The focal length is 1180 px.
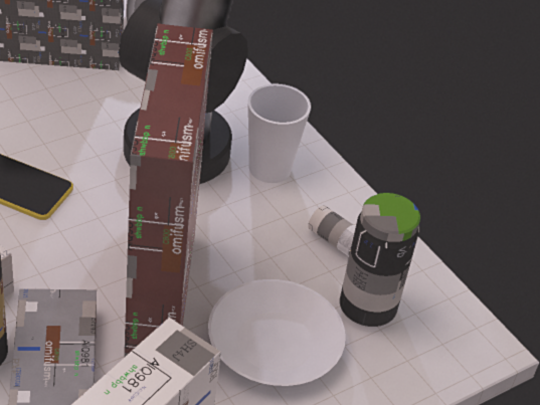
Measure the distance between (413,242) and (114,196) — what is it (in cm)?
37.9

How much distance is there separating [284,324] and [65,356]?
9.48 inches

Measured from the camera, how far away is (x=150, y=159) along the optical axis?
1.00 m

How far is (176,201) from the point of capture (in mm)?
1034

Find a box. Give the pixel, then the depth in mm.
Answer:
[166, 180], 1017 mm

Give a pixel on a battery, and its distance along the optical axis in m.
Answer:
(332, 228), 1.337 m

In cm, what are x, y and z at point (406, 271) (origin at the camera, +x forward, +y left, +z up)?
(122.8, -14.2, -7.2)

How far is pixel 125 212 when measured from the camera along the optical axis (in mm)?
1360

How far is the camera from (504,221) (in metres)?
2.44

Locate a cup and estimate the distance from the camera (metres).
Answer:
(275, 137), 1.361 metres

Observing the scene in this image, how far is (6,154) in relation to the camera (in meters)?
1.41

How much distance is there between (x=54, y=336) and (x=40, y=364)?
0.04 m

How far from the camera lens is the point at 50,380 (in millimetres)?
1133

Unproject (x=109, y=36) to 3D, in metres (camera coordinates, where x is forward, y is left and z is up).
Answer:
(1.510, 0.207, 0.213)

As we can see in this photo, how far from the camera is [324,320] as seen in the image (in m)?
1.25

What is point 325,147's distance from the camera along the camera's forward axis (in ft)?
4.86
